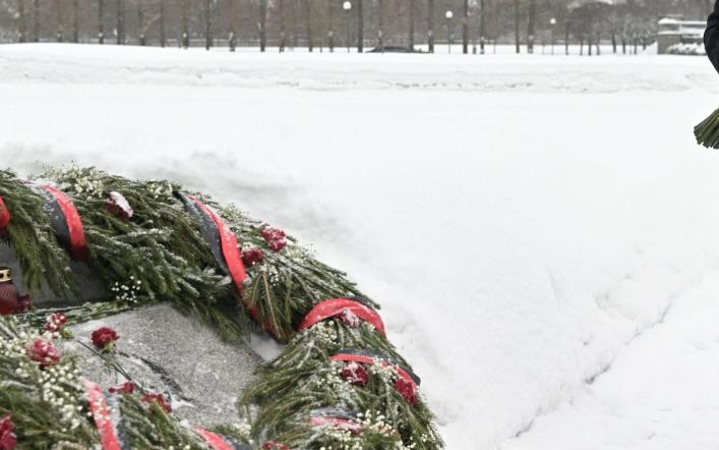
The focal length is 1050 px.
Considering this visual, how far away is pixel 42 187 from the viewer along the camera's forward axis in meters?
3.72

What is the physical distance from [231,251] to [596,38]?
62550 mm

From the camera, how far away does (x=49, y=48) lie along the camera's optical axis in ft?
72.9

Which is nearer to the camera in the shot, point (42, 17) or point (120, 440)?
point (120, 440)

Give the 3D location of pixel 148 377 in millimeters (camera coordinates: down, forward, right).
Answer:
(468, 3244, -649)

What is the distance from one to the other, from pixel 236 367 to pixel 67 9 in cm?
4351

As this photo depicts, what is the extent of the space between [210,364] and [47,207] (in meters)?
0.80

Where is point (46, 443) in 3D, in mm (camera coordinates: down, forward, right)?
(483, 2339, -695)

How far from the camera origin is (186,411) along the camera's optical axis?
3.15 metres

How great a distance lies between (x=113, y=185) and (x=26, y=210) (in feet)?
1.37

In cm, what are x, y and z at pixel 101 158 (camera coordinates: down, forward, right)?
(-28, 445, -110)

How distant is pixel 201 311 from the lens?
3.73 metres

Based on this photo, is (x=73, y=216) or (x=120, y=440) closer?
(x=120, y=440)

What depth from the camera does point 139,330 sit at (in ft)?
11.4

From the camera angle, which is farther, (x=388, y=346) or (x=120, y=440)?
(x=388, y=346)

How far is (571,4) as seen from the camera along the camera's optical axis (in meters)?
47.3

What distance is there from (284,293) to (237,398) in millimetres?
505

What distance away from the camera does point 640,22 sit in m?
65.3

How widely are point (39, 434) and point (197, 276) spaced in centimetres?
138

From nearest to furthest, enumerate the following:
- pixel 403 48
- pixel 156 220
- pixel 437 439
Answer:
pixel 437 439 → pixel 156 220 → pixel 403 48

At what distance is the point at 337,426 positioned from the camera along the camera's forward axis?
286 centimetres

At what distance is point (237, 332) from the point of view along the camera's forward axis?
3.70m

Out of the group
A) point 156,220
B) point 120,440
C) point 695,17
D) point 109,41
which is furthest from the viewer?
point 695,17
